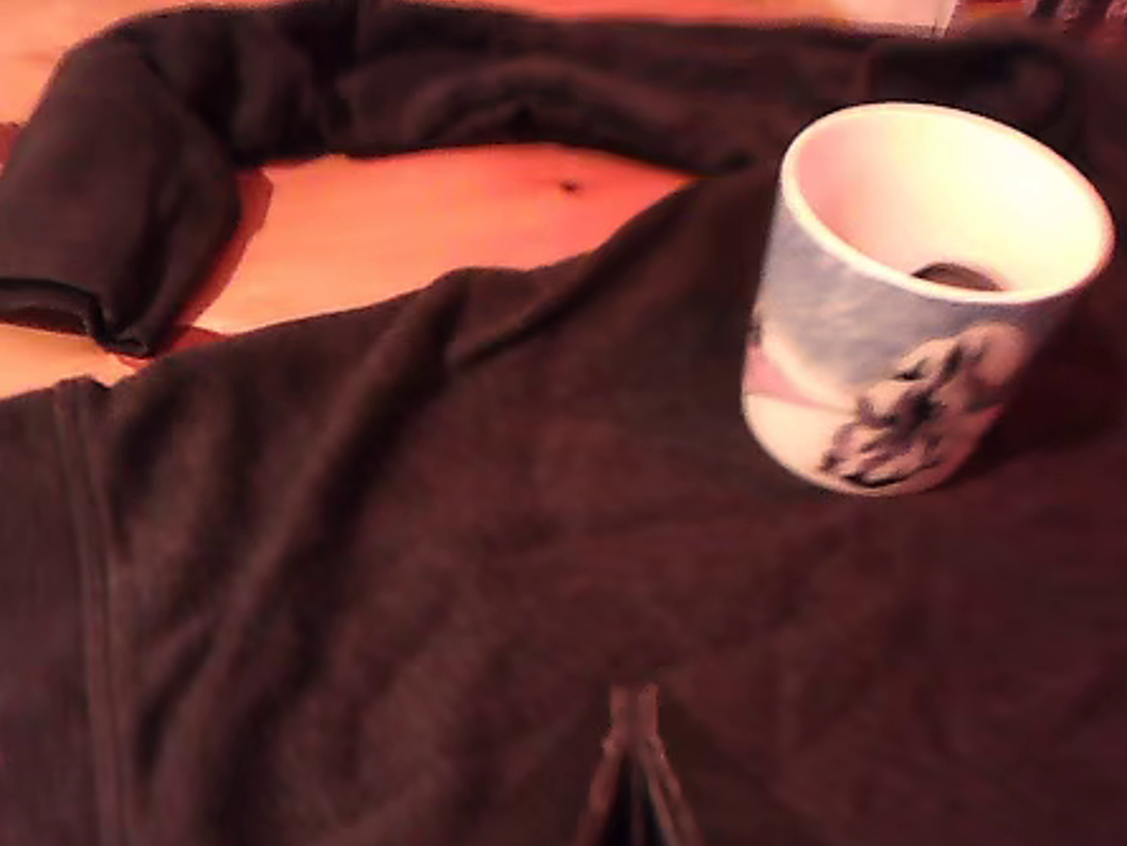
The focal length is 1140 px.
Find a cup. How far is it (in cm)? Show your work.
Position in the image: (885, 368)
Endpoints: (770, 453), (1003, 127)
Size in the image = √((1003 − 770)² + (453 − 127)²) = 401 px
Physical size ≈ 10.9 cm
Distance from the camera = focal length × physical size ÷ size in the image = 1140 × 10.9 ÷ 401 = 31.0 cm
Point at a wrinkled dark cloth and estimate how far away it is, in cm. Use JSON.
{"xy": [198, 647], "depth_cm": 26.8}
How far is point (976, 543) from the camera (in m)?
0.319
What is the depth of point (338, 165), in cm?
40.8
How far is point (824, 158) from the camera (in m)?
0.314
